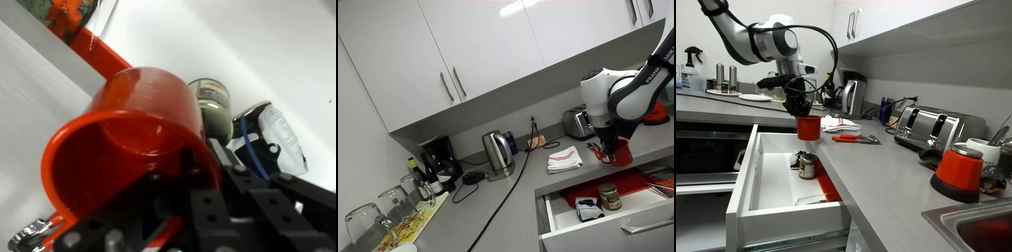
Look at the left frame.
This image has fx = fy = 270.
The direct distance between pixel [81, 7] and the red cup at pixel [147, 93] works out to thirty centimetres.
Depth comparison of the red cup at pixel [147, 93] and pixel [146, 63]: the farther is pixel [146, 63].
The depth of pixel [81, 7] is thirty-six centimetres.
The segment joining pixel [185, 73] and pixel [164, 113] has a length of twenty-eight centimetres.
Of pixel [164, 113] and pixel [185, 73], the one with the larger depth is pixel [185, 73].
The camera is separated from pixel [199, 15] by thirty-four centimetres.
Of pixel [187, 53] and pixel [146, 97], the shallower in depth is pixel [146, 97].
